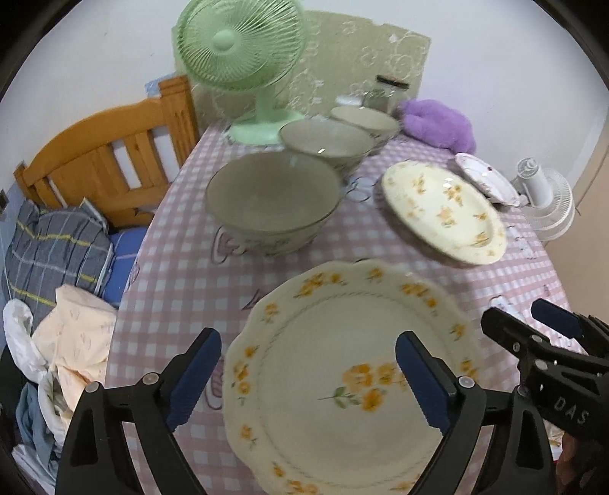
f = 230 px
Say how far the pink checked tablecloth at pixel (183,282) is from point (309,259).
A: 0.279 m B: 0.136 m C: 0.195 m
B
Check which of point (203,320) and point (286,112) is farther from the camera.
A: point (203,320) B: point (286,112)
B
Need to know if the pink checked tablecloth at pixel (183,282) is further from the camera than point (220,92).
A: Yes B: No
B
